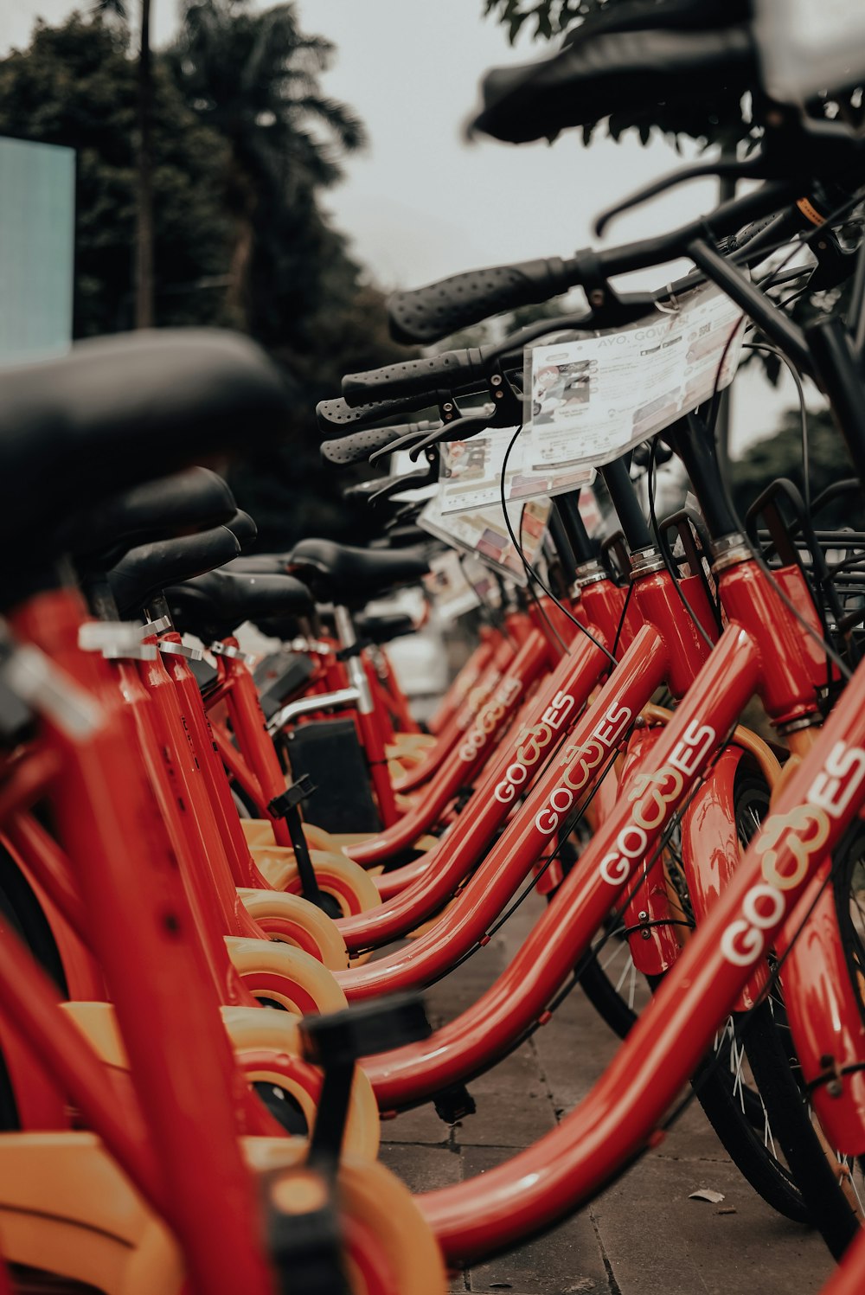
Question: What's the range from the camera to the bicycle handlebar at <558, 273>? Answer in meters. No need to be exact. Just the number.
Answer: 1.2

